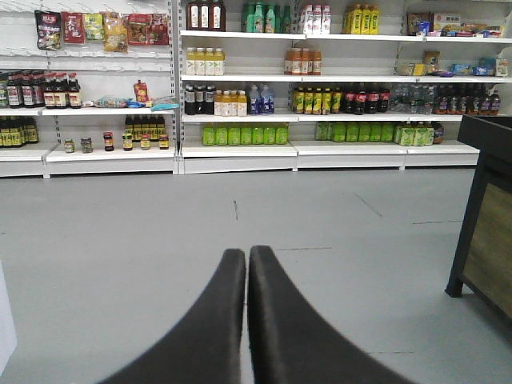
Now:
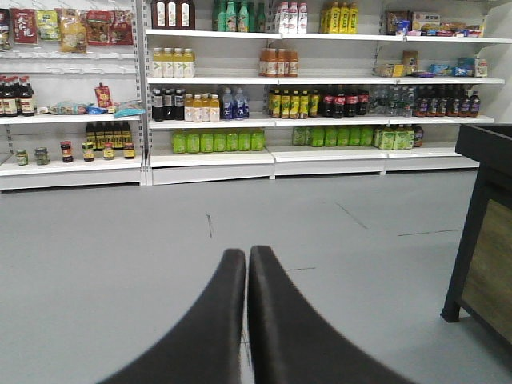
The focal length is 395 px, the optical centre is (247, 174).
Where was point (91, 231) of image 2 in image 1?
[131, 211]
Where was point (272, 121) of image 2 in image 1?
[295, 116]
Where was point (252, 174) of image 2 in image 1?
[276, 166]
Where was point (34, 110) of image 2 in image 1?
[80, 103]
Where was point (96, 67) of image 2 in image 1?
[135, 65]
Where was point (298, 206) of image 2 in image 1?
[318, 195]
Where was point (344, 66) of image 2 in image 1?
[366, 65]
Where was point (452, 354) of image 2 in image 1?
[451, 322]
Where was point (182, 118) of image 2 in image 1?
[212, 113]
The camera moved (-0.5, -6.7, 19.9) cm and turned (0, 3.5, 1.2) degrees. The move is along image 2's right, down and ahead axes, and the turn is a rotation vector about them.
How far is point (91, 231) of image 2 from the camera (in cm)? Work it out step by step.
In image 1: (131, 211)
Lens distortion: small
Without the rotation = (131, 211) rotated by (0, -3.5, -1.2) degrees = (105, 214)
Shift in y = 214 − 231 = -17 px
Pixels from centre = 214 − 174 = 40 px
Depth = (focal length × move down − pixels from centre × move ahead) / shift = (395 × (-6.7) − 40 × 19.9) / (-17) = (-2646.5 − 796) / (-17) = -3442.5 / (-17) = 202.5 cm
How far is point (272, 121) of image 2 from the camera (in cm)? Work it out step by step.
In image 1: (295, 116)
Lens distortion: small
Without the rotation = (295, 116) rotated by (0, -3.5, -1.2) degrees = (269, 116)
Shift in y = 116 − 121 = -5 px, too small to triangulate
Estimated depth ≈ 282.2 cm
